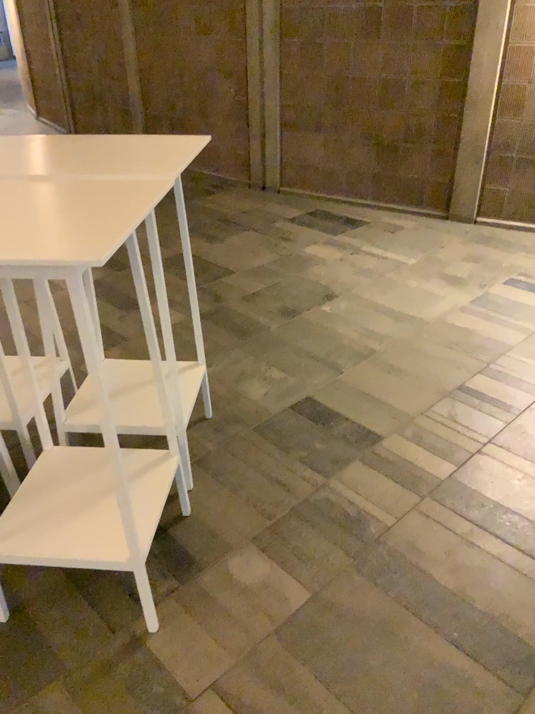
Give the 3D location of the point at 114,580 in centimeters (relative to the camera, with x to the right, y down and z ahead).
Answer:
(-48, 73, 188)

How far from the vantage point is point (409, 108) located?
475cm

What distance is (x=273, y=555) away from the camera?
1966mm

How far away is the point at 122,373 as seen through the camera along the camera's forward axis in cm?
242

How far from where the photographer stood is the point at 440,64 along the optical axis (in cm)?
450

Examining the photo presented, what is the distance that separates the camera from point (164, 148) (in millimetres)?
1994

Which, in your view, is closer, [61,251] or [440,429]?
[61,251]

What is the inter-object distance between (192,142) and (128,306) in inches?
66.4

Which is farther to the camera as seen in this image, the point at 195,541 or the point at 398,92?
the point at 398,92

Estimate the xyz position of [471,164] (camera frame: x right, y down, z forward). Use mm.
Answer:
(1602, -1445, 4637)

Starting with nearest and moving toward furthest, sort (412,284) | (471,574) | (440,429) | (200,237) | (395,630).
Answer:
(395,630) → (471,574) → (440,429) → (412,284) → (200,237)

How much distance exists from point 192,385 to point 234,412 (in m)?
0.38

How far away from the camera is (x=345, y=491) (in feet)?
7.31

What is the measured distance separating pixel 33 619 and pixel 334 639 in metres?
0.90

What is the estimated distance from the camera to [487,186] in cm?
470

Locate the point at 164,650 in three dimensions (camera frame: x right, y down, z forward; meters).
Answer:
(-0.29, 0.85, 1.68)

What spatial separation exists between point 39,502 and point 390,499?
1217 millimetres

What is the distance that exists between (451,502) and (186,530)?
963mm

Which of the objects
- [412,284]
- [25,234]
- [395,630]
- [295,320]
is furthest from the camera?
[412,284]

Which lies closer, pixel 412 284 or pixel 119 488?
pixel 119 488

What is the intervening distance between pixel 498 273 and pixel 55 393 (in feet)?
9.98

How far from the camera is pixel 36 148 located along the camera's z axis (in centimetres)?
198

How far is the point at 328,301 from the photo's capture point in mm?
3668
